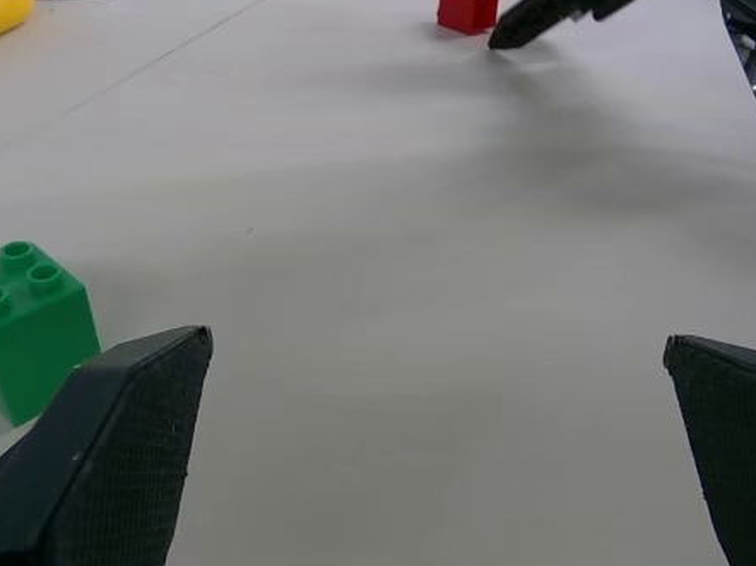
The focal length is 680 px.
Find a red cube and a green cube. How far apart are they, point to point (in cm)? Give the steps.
Red cube: pixel (467, 2), depth ≈ 53.3 cm
Green cube: pixel (14, 310), depth ≈ 19.1 cm
Difference across the image ≈ 29.7 cm
Depth difference = 53.3 − 19.1 = 34.2 cm
Straight-line distance = √(difference across the image² + depth difference²) = √(29.7² + 34.2²) = 45.3 cm
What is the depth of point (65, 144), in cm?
35.6
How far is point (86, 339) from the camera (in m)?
0.209
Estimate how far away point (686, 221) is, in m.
0.339
